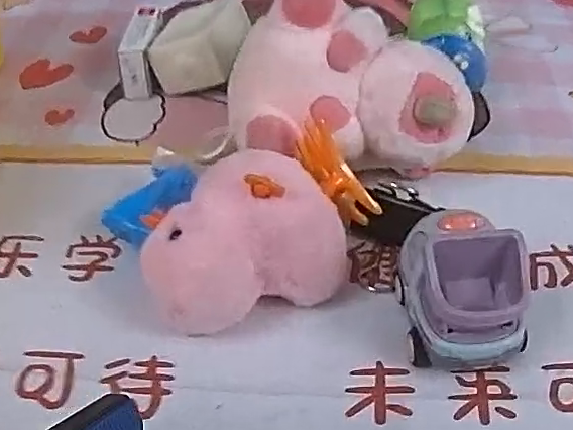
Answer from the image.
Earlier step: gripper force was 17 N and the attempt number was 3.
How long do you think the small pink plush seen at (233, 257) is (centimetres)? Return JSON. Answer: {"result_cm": 7.4}
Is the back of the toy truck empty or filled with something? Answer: The back of the toy truck is open and empty.
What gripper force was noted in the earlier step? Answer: 17 N
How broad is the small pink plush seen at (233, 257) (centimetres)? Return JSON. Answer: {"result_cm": 5.3}
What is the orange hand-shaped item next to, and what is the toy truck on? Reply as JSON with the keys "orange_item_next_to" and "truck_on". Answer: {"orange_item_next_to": "pink plush toys", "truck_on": "pale surface with red Chinese characters"}
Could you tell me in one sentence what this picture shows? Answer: Two pink plush toys, a small toy truck and several other small items lie on a pale surface printed with red Chinese characters, with a pink patterned area behind.
